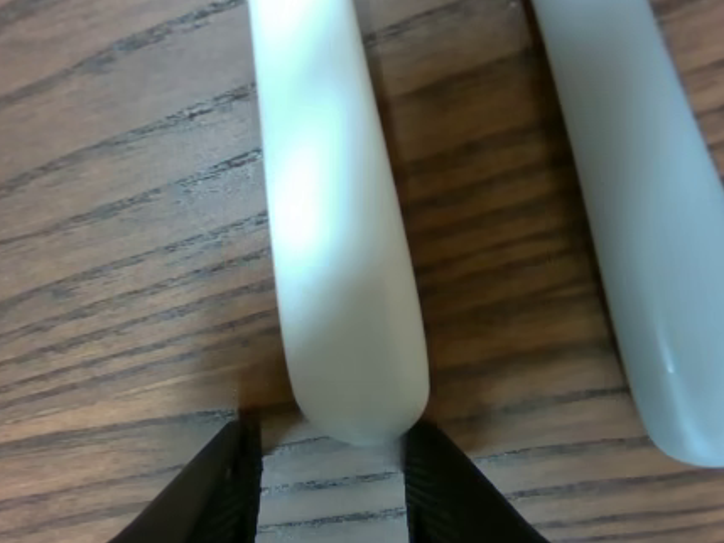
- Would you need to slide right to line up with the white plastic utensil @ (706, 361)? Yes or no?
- yes
